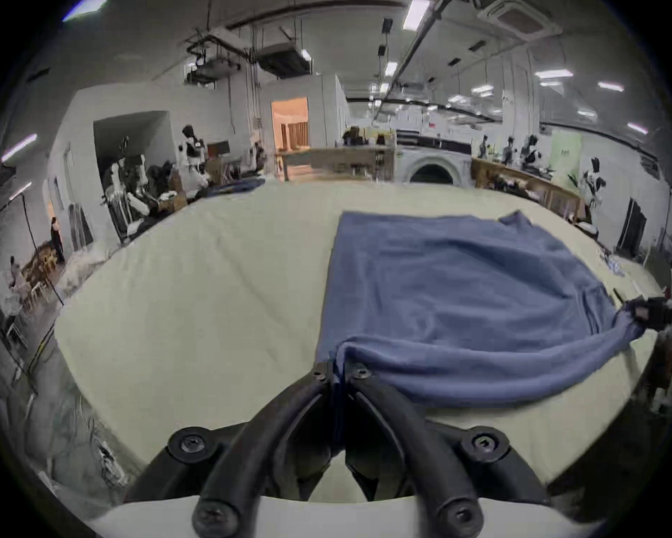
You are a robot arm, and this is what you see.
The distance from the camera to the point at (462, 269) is 0.261m.
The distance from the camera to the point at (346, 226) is 0.394m.
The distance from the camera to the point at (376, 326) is 0.197m.
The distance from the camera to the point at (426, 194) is 0.699m.
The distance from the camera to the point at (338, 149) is 1.269m.
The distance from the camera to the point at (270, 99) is 4.541m.
